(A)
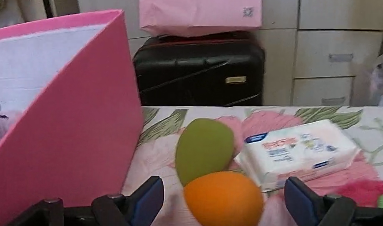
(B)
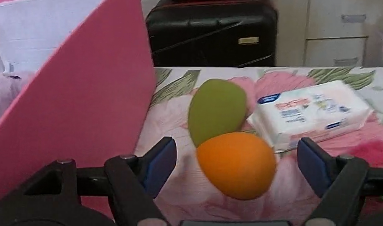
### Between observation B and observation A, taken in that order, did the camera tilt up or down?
Up.

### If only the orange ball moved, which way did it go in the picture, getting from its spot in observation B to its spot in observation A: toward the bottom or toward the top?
Toward the bottom.

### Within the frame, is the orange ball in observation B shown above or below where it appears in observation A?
Above.

